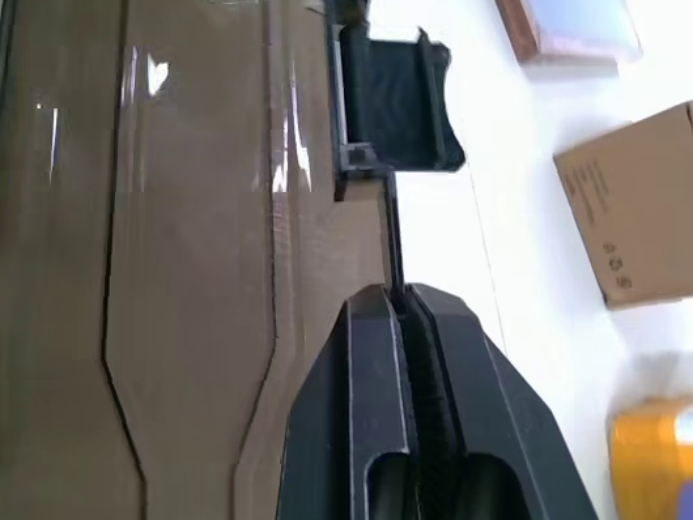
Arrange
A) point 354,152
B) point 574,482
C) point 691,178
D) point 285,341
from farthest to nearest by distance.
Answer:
point 691,178, point 285,341, point 354,152, point 574,482

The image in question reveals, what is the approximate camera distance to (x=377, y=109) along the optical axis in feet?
0.346

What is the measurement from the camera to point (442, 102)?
109 millimetres

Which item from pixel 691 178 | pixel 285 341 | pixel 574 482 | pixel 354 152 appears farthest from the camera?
pixel 691 178

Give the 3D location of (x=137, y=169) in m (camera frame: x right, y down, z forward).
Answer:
(-0.062, -0.027, 0.150)

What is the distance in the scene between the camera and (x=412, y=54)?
0.110 meters

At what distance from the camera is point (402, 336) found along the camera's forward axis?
0.074m

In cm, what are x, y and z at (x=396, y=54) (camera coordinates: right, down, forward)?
(1.0, -4.3, 11.0)

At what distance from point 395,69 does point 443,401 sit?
0.073m

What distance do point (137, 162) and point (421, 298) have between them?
0.107 metres

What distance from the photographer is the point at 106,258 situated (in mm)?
138

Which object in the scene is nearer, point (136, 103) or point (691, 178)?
point (136, 103)

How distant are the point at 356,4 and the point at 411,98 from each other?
0.072 ft

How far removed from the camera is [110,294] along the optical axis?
0.443ft

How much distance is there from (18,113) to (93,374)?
75 millimetres

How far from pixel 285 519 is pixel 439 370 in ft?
0.085

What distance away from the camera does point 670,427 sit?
256mm

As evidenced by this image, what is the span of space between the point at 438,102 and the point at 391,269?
3.7cm

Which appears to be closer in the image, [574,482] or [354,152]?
[574,482]

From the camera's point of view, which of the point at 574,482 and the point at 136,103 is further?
the point at 136,103

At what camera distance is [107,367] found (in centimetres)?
12.9

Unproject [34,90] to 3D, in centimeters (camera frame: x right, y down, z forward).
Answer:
(-8.8, -4.8, 14.0)

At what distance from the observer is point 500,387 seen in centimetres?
6.5
